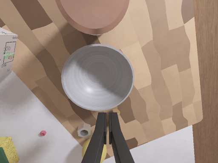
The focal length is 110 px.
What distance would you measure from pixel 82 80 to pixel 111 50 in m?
0.09

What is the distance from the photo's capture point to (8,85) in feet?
0.73

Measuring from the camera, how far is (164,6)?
19.5 centimetres

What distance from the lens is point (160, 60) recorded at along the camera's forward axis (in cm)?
23.6

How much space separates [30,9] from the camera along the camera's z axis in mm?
176

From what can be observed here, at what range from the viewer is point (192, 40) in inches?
8.84

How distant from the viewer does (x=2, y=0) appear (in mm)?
168

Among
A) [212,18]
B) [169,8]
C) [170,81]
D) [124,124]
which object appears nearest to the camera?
[169,8]

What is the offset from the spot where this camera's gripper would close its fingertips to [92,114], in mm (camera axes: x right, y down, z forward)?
(-42, 39, 143)

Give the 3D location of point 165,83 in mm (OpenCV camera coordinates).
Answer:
(139, 5, 261)

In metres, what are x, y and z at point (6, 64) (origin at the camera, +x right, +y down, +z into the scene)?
(-0.185, -0.031, 0.190)

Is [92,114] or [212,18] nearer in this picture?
[92,114]

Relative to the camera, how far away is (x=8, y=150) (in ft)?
0.89

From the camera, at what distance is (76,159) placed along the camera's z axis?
343 millimetres

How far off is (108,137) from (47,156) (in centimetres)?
19.5

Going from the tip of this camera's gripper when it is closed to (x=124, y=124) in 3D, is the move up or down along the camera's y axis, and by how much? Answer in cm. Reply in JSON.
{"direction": "down", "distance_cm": 7.8}

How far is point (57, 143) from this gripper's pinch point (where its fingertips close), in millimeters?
263

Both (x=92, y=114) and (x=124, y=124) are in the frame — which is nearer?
(x=92, y=114)

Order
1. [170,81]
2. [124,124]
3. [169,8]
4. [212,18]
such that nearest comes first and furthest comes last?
[169,8] < [170,81] < [124,124] < [212,18]

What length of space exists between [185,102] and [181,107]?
0.64 inches

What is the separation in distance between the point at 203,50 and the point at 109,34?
125.8 cm

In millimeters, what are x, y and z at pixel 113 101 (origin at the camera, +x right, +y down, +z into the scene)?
(10, 42, 218)

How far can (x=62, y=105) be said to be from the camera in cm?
25.7

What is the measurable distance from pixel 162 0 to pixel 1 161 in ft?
1.66

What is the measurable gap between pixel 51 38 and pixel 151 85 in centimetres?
23.6

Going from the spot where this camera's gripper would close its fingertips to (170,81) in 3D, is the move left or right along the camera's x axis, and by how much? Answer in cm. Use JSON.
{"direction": "right", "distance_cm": 15.5}
